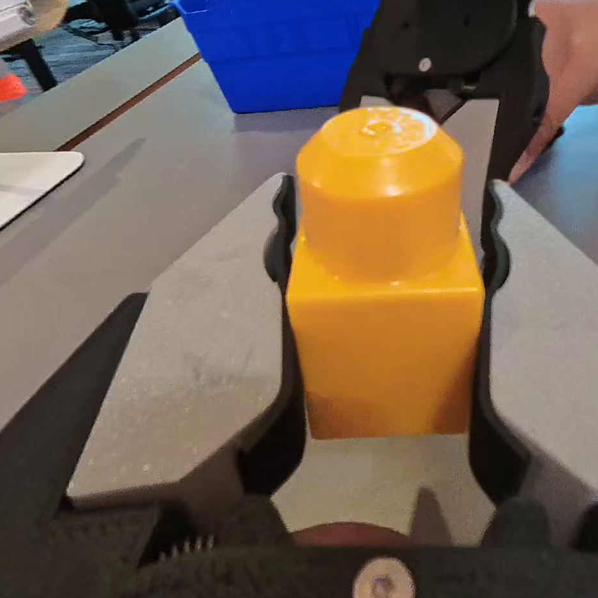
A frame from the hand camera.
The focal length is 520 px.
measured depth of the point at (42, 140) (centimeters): 54.1
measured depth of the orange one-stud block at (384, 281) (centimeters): 8.0
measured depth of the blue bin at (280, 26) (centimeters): 38.5
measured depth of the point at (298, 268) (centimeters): 8.7
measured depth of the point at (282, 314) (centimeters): 9.0
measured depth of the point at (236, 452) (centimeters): 7.2
